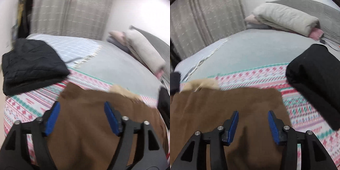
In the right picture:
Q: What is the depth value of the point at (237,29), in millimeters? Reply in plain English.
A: From the lens, the point at (237,29) is about 2018 millimeters away.
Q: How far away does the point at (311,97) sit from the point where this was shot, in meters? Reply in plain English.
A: Relative to the camera, the point at (311,97) sits at a depth of 0.178 meters.
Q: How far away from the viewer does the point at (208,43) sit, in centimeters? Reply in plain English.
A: The z-distance from the camera to the point at (208,43) is 169.2 centimeters.
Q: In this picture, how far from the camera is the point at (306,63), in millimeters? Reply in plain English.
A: In this image, the depth of the point at (306,63) is roughly 181 millimeters.
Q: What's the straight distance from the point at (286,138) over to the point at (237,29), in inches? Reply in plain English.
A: The estimated distance from the point at (237,29) to the point at (286,138) is 106.7 inches.
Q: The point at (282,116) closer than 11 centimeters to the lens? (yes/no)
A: no
